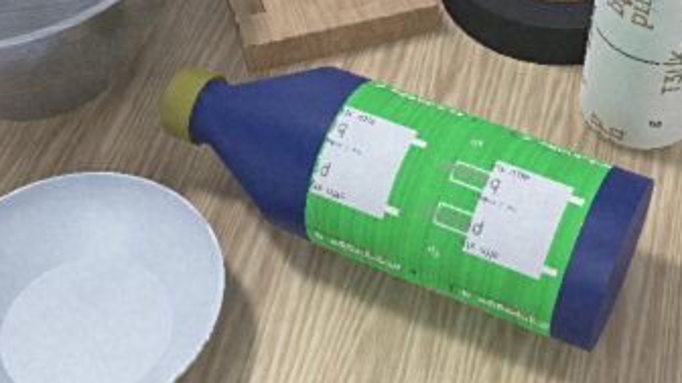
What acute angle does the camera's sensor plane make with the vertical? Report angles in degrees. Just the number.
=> 53
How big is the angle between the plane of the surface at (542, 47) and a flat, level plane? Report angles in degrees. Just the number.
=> 90
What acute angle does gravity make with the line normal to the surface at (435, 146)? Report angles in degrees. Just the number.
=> 5
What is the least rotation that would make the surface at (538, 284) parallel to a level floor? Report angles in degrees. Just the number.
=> 64
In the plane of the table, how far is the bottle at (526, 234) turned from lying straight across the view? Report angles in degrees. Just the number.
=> 28
